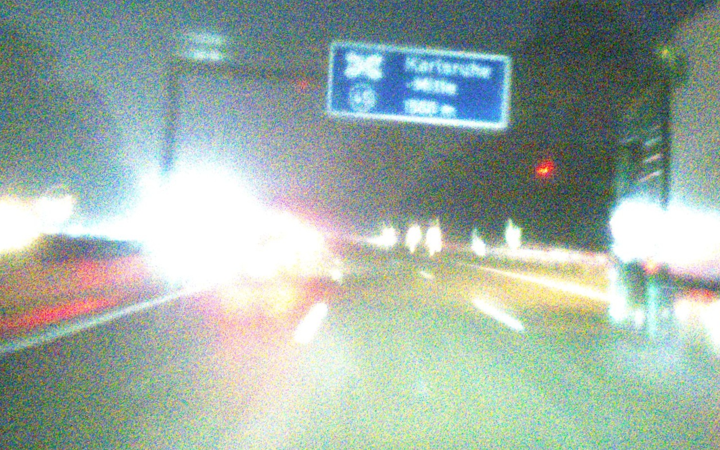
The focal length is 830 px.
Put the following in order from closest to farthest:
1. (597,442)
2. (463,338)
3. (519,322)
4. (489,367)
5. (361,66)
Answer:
(597,442) → (489,367) → (463,338) → (519,322) → (361,66)

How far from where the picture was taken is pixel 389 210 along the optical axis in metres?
30.3

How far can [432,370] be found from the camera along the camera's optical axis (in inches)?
371

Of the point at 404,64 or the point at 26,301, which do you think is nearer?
the point at 26,301

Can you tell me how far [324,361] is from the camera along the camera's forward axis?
10.3 meters

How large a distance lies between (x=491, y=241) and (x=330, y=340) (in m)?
53.2

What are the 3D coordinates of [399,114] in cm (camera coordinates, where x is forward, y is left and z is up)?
(2991, -142, 383)

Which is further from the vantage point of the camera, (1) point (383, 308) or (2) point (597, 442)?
(1) point (383, 308)

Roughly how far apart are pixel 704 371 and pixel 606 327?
6.44 m

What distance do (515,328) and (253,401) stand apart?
23.6 feet

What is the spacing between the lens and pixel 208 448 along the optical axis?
6.16 meters

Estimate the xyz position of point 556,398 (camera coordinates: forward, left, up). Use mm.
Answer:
(7711, -1857, -1566)

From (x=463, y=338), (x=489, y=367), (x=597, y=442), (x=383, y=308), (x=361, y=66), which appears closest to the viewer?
(x=597, y=442)

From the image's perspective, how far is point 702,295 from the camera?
32.3 feet

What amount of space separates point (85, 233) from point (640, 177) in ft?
60.5

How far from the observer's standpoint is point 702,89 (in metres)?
10.0

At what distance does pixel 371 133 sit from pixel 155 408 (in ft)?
75.3

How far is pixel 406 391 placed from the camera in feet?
27.3

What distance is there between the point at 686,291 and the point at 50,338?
9.23m

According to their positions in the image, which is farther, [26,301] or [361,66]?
[361,66]

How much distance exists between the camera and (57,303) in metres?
16.5

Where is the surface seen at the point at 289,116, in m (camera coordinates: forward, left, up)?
(29.88, 2.51, 3.71)

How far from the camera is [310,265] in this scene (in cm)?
2418
